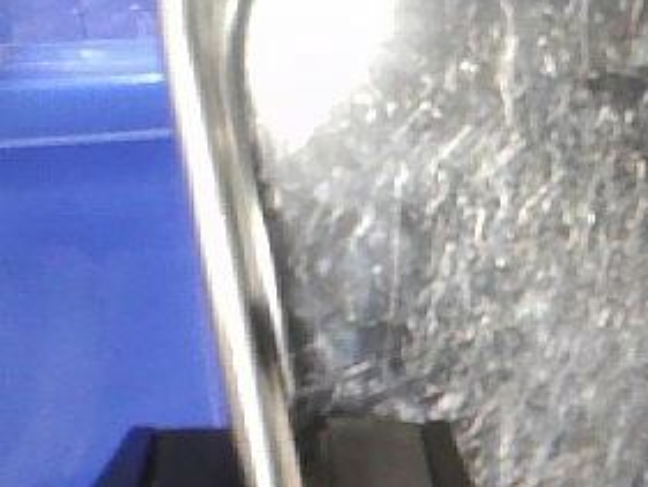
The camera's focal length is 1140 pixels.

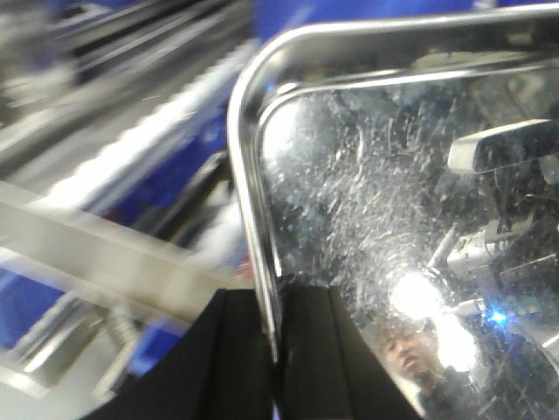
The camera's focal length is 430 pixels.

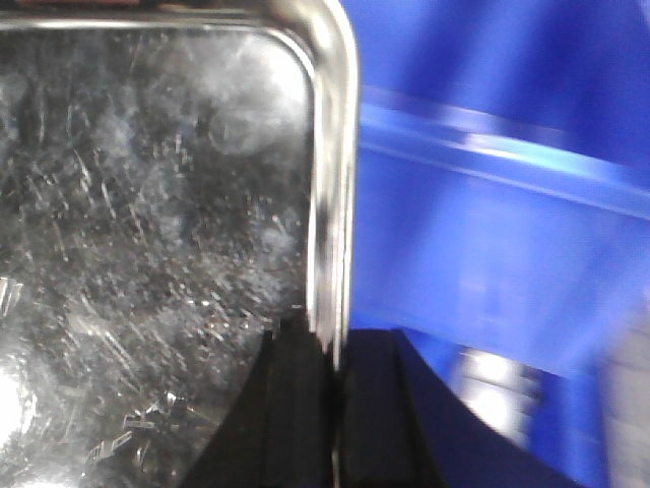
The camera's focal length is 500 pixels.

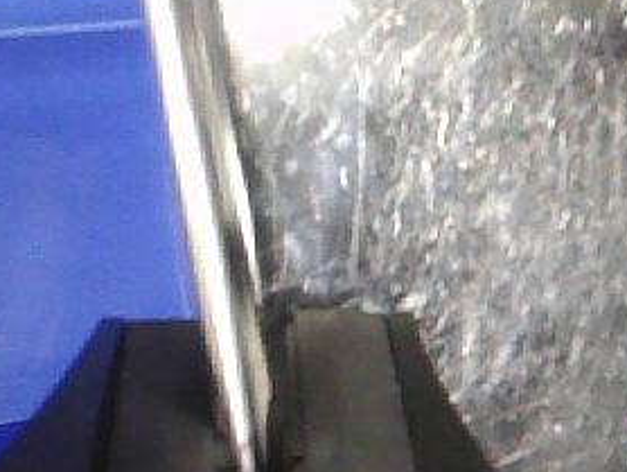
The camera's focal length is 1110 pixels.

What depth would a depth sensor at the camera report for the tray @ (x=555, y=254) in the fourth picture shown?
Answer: about 13.9 centimeters
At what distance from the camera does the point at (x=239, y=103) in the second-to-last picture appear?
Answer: about 12.5 centimeters
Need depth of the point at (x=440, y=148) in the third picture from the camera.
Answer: about 24.0 centimeters
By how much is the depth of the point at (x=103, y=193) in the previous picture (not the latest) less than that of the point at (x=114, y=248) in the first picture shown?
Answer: 11.5 centimeters
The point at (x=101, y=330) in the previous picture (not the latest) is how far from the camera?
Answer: about 14.0 centimeters
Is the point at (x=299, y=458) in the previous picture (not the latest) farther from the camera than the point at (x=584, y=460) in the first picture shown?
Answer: no
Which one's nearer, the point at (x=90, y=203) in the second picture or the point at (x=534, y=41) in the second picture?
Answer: the point at (x=534, y=41) in the second picture
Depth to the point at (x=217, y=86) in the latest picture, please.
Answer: about 12.8 centimeters
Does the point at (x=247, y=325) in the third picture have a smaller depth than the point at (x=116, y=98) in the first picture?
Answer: yes
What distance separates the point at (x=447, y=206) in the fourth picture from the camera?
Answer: about 13.5 centimeters
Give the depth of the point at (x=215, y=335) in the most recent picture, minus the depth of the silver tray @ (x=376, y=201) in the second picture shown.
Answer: -4.7 centimeters
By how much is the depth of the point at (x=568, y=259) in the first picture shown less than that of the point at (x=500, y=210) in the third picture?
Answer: 12.7 centimeters
